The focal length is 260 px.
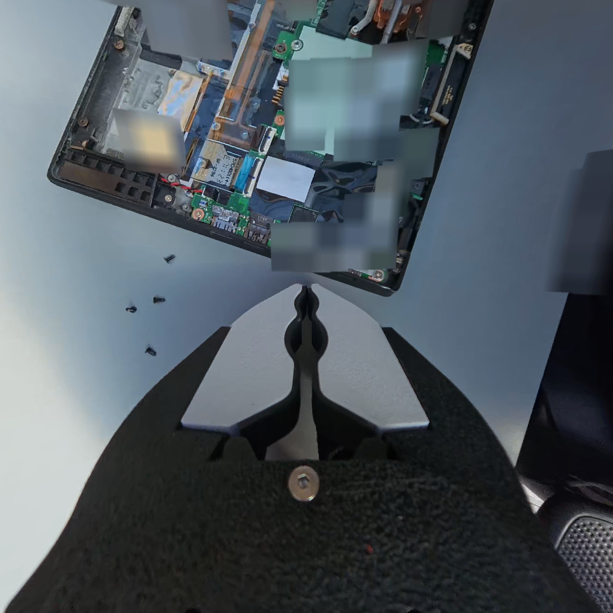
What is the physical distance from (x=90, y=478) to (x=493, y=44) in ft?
0.902

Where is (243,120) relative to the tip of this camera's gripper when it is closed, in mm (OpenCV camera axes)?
(-36, -98, 7)

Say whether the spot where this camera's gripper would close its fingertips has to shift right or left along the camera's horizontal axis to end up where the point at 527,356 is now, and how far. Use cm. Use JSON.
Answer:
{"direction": "right", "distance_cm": 12.5}

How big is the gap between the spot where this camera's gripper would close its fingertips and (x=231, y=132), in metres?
0.101

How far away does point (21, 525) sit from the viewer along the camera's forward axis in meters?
0.145

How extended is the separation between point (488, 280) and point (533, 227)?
0.041 metres

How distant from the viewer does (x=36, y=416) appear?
0.149 metres

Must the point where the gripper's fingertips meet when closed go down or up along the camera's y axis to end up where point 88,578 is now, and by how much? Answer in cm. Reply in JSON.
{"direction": "down", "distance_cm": 5.1}

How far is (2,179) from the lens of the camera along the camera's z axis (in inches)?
6.30

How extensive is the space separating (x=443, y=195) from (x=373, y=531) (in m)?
0.167

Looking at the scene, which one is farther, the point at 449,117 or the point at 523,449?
the point at 523,449

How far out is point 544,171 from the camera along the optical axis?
0.152 meters

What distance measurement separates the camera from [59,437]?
0.486ft

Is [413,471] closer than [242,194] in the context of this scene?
Yes

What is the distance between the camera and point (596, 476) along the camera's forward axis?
8.79 inches

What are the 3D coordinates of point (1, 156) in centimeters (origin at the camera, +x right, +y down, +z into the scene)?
(-19.1, -9.4, 16.1)

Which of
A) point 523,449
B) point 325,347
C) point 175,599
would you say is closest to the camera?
point 175,599

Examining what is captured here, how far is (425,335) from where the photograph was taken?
0.483 feet

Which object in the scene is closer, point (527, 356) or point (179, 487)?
point (179, 487)

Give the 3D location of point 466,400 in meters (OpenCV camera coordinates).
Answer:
(0.043, 0.025, 0.068)

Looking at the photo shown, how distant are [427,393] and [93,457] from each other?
18.4cm

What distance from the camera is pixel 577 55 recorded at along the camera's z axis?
0.156 metres

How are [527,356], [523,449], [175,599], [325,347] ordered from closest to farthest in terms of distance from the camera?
[175,599] → [325,347] → [527,356] → [523,449]

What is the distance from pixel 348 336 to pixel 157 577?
0.071 metres

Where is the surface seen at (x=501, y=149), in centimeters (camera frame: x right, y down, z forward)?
(11.7, -9.4, 15.4)

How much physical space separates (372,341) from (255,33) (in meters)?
0.194

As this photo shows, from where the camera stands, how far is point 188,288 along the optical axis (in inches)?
6.02
